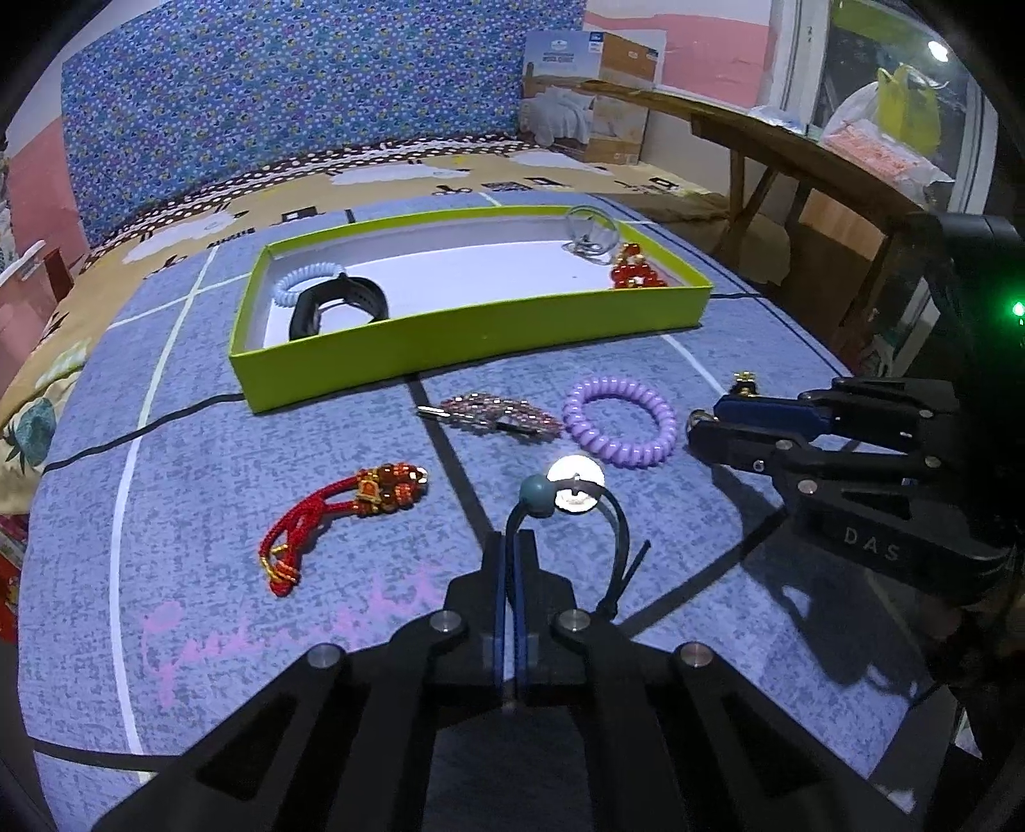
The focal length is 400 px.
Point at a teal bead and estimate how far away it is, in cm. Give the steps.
Location: (535, 489)
Edges: (538, 474), (538, 517)
Apparent size = 517 - 474 = 43 px
True size ≈ 1.5 cm
Depth = focal length · true size / apparent size = 400 · 1.5 / 43 = 14.0 cm
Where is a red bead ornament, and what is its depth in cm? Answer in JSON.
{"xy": [385, 489], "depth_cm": 13.5}
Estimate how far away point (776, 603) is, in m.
0.116
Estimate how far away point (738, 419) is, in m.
0.165
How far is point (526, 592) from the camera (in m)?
0.090
